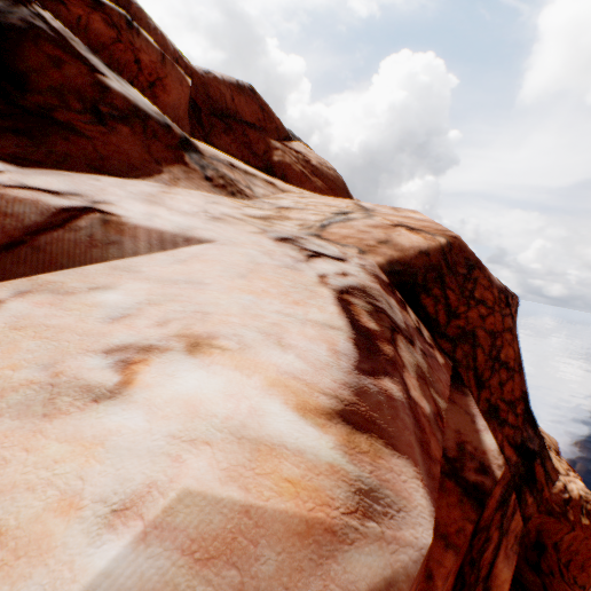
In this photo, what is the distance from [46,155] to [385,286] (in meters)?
5.93

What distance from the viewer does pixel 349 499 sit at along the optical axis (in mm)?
1848

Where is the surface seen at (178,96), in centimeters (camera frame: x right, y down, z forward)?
(-410, -695, 1374)

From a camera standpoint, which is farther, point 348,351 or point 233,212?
point 233,212

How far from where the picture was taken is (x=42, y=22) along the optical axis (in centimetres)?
794

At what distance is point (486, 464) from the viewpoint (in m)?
4.47

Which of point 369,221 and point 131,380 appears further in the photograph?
point 369,221

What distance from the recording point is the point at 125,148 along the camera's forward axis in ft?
25.1

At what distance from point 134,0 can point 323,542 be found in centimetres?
1974

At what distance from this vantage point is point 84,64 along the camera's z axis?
7863 millimetres

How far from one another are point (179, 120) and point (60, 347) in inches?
532

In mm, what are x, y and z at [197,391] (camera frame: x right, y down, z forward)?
(-604, 603, 2273)

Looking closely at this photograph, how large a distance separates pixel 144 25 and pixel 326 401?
18.2 metres

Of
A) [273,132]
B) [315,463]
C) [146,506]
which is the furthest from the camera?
[273,132]

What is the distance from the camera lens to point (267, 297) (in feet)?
12.7

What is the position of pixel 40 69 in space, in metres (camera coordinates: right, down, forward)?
(-4.70, -4.15, 7.38)

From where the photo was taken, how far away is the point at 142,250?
4.97 meters

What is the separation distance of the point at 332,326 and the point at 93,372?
2041mm

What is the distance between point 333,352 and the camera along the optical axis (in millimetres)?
3147

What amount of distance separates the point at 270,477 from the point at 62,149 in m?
7.10

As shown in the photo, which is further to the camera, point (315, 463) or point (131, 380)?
point (131, 380)

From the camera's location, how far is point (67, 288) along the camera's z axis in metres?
4.03

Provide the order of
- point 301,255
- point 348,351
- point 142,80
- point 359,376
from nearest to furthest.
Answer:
point 359,376 < point 348,351 < point 301,255 < point 142,80
